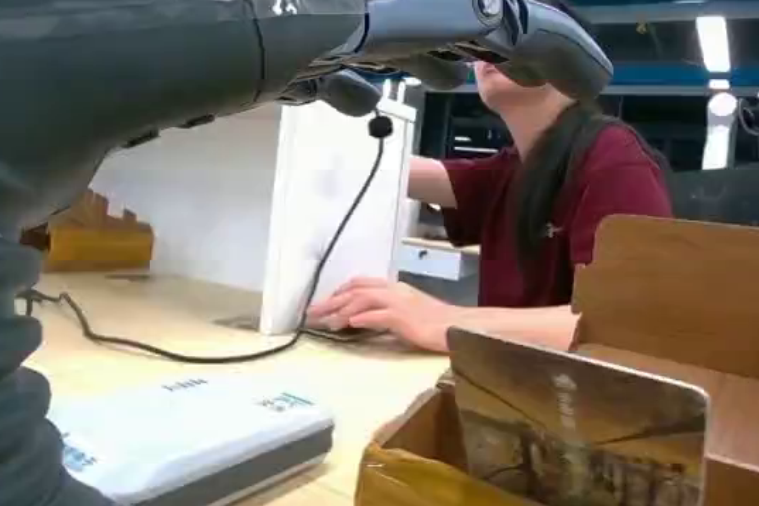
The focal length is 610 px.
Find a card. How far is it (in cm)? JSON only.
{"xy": [583, 430], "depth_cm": 12.8}
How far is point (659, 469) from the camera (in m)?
0.12
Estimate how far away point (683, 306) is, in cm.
26.7
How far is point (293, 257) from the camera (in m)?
0.57
